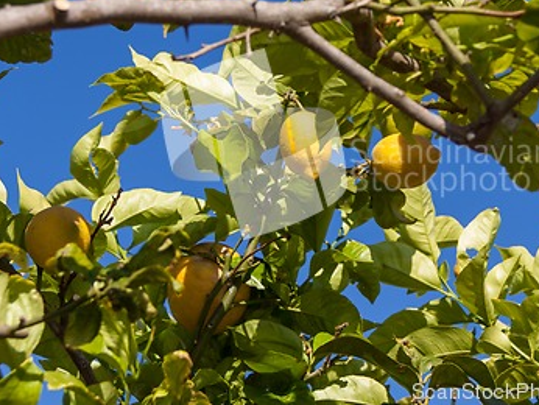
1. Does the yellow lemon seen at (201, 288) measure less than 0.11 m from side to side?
yes
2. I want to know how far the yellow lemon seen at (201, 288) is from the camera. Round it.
1.3 m
